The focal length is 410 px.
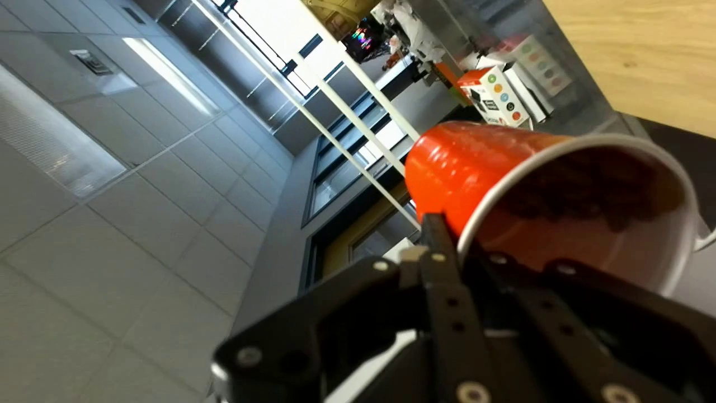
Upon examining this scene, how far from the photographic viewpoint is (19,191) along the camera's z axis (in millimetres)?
1989

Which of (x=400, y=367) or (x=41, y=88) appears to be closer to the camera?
(x=400, y=367)

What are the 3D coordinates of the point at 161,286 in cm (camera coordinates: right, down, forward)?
(-111.1, 47.2, 229.2)

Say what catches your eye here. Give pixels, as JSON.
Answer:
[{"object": "cup", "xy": [447, 168]}]

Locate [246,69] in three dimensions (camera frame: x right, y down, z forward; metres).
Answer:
(-1.495, -1.723, 5.354)

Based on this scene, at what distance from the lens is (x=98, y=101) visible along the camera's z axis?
2.882 meters

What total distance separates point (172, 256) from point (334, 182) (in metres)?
2.081

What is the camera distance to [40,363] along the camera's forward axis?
1607 millimetres

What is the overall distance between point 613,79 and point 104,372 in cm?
209.5

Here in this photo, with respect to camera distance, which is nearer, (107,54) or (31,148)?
(31,148)

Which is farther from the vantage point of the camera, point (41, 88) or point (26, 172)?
point (41, 88)

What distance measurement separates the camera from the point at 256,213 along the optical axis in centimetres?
361.7

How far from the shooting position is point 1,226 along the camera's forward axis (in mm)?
1816

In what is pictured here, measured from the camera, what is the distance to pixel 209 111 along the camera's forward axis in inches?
164.29

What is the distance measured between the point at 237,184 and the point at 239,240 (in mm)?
697

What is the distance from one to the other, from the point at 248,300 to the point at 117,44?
99.92 inches

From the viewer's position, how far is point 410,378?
8.3 cm

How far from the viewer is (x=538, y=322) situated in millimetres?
91
